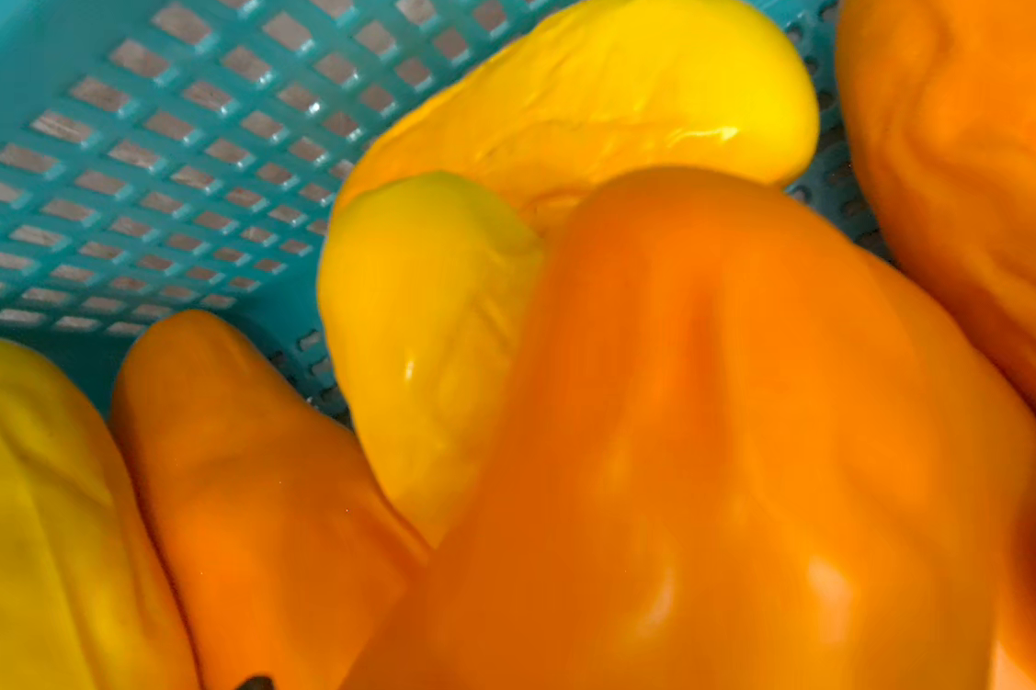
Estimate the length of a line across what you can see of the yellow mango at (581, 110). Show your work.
Physical span ≈ 9.6 cm
Opposite edges: (366, 153), (804, 67)
Span in pixels = √((804 − 366)² + (153 − 67)²) = 446 px
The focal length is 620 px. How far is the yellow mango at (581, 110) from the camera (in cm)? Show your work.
Distance from the camera = focal length × physical span / span in pixels = 620 × 9.6 / 446 = 13.3 cm
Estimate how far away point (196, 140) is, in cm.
13.0
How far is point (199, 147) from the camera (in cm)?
13.2
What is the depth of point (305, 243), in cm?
18.1
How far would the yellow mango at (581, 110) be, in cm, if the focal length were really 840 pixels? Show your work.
Distance from the camera = focal length × physical span / span in pixels = 840 × 9.6 / 446 = 18.1 cm
